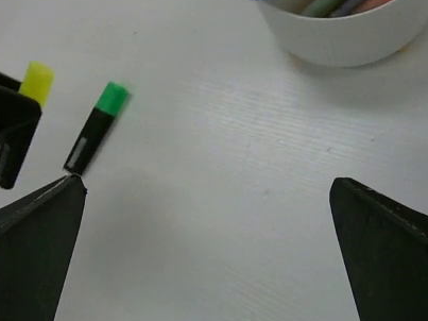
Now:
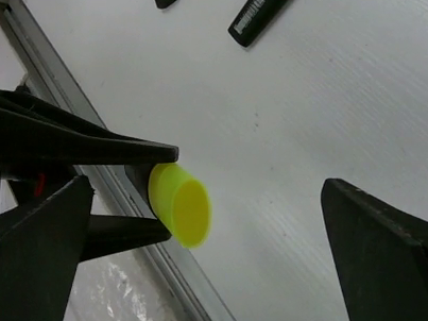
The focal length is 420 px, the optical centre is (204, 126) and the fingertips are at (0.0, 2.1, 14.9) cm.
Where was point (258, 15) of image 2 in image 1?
[84, 151]
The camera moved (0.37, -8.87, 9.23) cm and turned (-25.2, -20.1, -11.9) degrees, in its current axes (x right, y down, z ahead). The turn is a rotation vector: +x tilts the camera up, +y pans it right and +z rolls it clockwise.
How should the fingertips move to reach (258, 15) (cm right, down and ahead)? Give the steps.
Same point in image 1: (84, 151)
Lens distortion: small
Corrected for the turn = (84, 151) rotated by (25.2, 20.1, 11.9) degrees = (250, -51)
Parallax in y = -51 - 15 = -66 px
Pixels from centre = -51 - 126 = -177 px
Depth = (focal length * move down - pixels from centre * move ahead) / parallax = (420 * (-8.87) - (-177) * 9.23) / (-66) = (-3725.4 - (-1633.71)) / (-66) = -2091.69 / (-66) = 31.7 cm
Right of the camera = (x - centre x) * depth / focal length = (258 - 204) * 31.7 / 420 = 4.1 cm
Down from the camera = (y - centre y) * depth / focal length = (15 - 126) * 31.7 / 420 = -8.4 cm
Offset = (right, down, depth) - fingertips = (4.1, -8.4, 31.7) - (0.0, 2.1, 14.9) = (4.1, -10.5, 16.8) cm
If I closed now, would that point be between the fingertips? no
